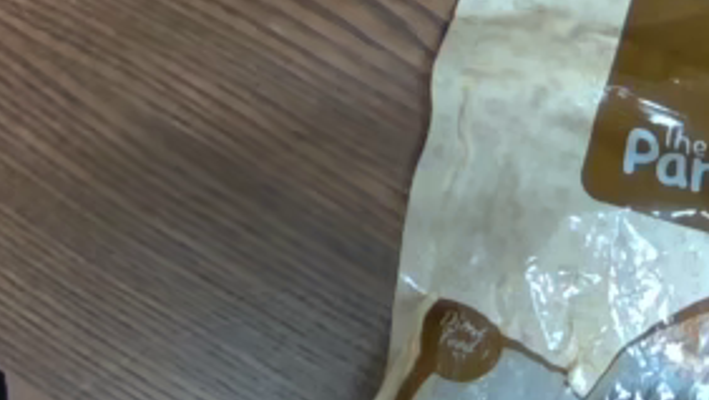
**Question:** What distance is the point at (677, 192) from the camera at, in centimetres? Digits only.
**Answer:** 19.3

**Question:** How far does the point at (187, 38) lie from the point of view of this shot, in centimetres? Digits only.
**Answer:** 23.6

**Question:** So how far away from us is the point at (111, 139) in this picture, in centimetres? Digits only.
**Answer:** 24.4

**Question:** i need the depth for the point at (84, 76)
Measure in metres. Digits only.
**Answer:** 0.243

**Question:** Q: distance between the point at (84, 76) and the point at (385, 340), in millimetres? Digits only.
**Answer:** 116

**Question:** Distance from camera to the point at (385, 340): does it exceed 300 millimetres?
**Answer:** No

